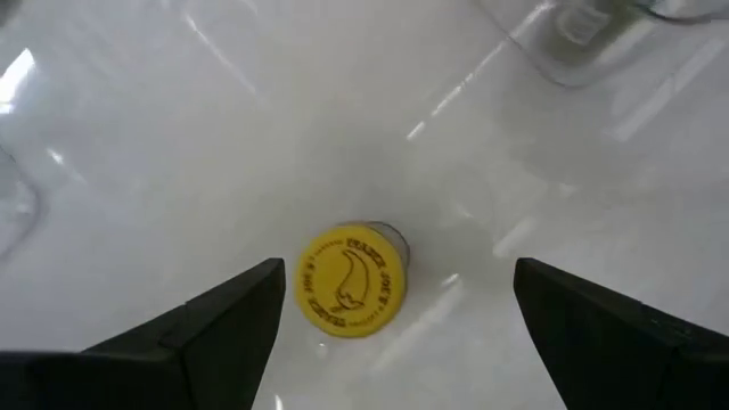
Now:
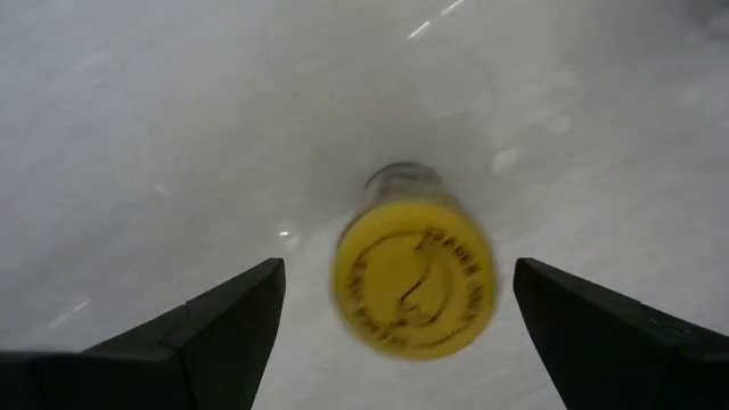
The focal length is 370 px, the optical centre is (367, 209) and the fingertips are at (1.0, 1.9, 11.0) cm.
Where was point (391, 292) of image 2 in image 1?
[329, 285]
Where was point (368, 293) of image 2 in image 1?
[316, 287]
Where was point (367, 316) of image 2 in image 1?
[316, 303]
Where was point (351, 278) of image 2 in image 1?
[304, 275]
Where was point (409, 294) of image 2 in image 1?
[342, 286]
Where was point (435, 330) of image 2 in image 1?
[363, 311]
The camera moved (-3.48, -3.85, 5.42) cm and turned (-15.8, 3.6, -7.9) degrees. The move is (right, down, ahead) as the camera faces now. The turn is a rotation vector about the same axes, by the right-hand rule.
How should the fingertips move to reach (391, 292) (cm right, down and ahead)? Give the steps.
Same point in image 1: (329, 285)
Lens distortion: small
Without the rotation = (329, 285) rotated by (15.8, -3.6, 7.9) degrees = (303, 175)
Disparity in y = 175 - 292 = -117 px
Pixels from centre = 175 - 209 = -34 px
Depth = (focal length × move down - pixels from centre × move ahead) / disparity = (370 × (-3.85) - (-34) × 5.42) / (-117) = (-1424.5 - (-184.28)) / (-117) = -1240.22 / (-117) = 10.6 cm
Right of the camera = (x - centre x) × depth / focal length = (391 - 367) × 10.6 / 370 = 0.7 cm
Down from the camera = (y - centre y) × depth / focal length = (292 - 209) × 10.6 / 370 = 2.4 cm
Offset = (right, down, depth) - fingertips = (0.7, 2.4, 10.6) - (1.0, 1.9, 11.0) = (-0.3, 0.5, -0.4) cm
Is that point where the fingertips would close? yes
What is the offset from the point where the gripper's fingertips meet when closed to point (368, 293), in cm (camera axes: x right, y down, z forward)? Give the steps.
Same point in image 1: (316, 287)
Lens distortion: small
Without the rotation = (316, 287) rotated by (15.8, -3.6, 7.9) degrees = (290, 175)
Disparity in y = 175 - 293 = -118 px
Pixels from centre = 175 - 209 = -34 px
Depth = (focal length × move down - pixels from centre × move ahead) / disparity = (370 × (-3.85) - (-34) × 5.42) / (-118) = (-1424.5 - (-184.28)) / (-118) = -1240.22 / (-118) = 10.5 cm
Right of the camera = (x - centre x) × depth / focal length = (368 - 367) × 10.5 / 370 = 0.0 cm
Down from the camera = (y - centre y) × depth / focal length = (293 - 209) × 10.5 / 370 = 2.4 cm
Offset = (right, down, depth) - fingertips = (0.0, 2.4, 10.5) - (1.0, 1.9, 11.0) = (-1.0, 0.5, -0.5) cm
Is that point where the fingertips would close? yes
